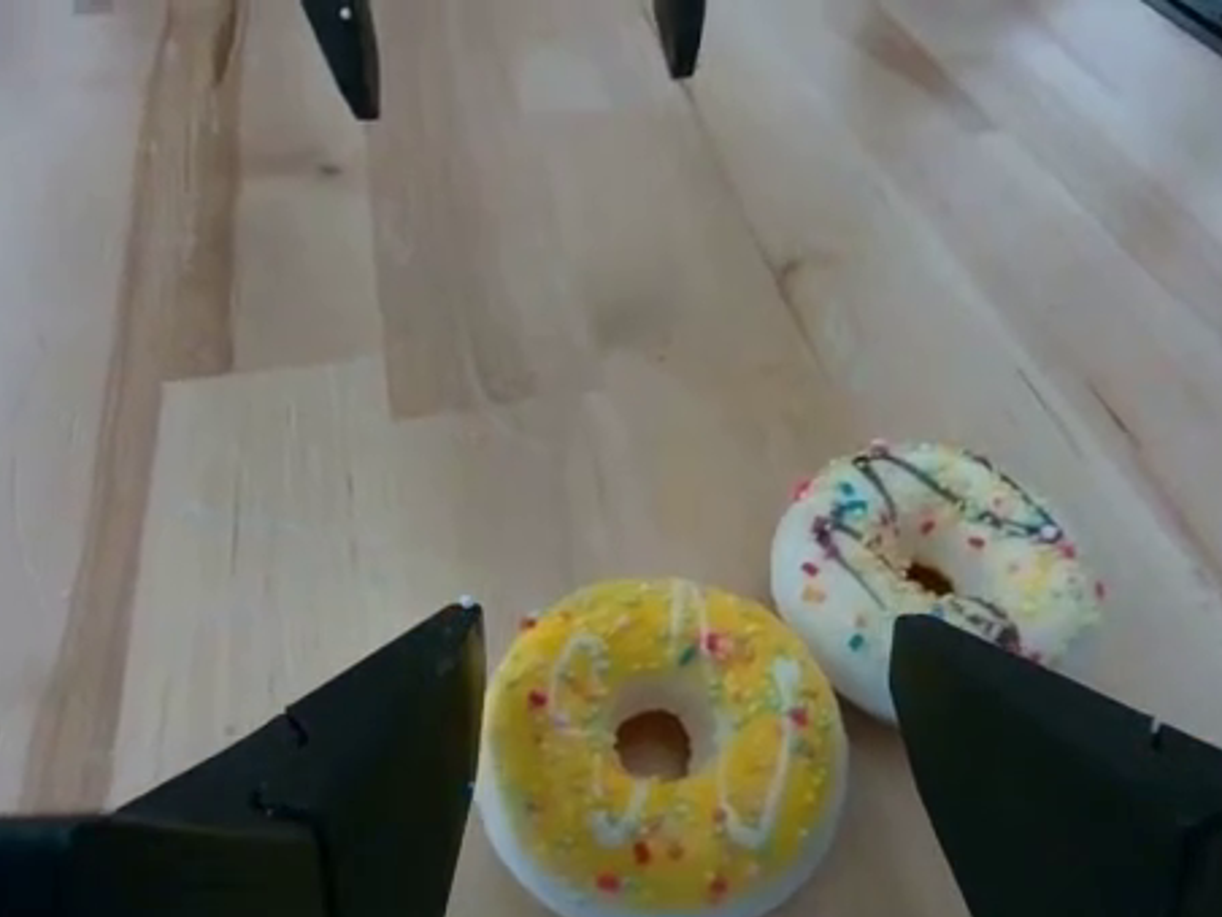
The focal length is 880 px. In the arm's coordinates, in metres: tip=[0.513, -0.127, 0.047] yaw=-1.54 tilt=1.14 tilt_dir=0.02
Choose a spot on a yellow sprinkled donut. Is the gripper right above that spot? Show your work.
Yellow sprinkled donut: at (658, 753)
Spot straight below the gripper: (697, 682)
Gap right in the image ≈ -0.005 m
Gap up in the image ≈ -0.006 m
Image right, in the arm's axes = (cos(yaw), sin(yaw)) = (cos(-1.54), sin(-1.54)) = (0.031, -1.000)
Image up, in the arm's axes = (-sin(yaw), cos(yaw)) = (1.000, 0.031)
Move = gap right × image right + gap up × image up = -0.005 × (0.031, -1.000) + (-0.006) × (1.000, 0.031) = (-0.006, 0.005) m
Goal = tip + move = (0.513, -0.127) + (-0.006, 0.005) = (0.507, -0.122) m
Length of the move = √((-0.006)² + 0.005²) = 0.008 m
Lined up (within 0.02 m)? 0.008 < 0.02, so yes
